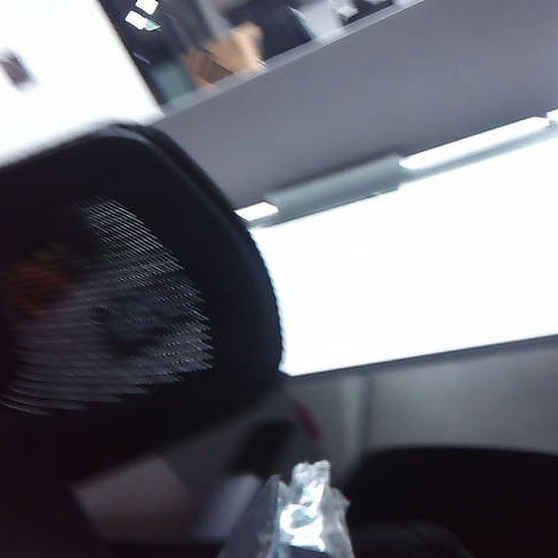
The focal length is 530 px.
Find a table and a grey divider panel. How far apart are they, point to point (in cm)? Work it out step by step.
Table: pixel (483, 255), depth: about 86.5 cm
Grey divider panel: pixel (402, 105), depth: about 123.4 cm
Difference across the image: about 37.5 cm
Depth difference = 123.4 - 86.5 = 36.9 cm
Distance = sqrt(difference across the image^2 + depth difference^2) = sqrt(37.5^2 + 36.9^2) = 52.6 cm
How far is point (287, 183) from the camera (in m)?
1.411
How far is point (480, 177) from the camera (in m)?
1.144
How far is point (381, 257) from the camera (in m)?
0.996
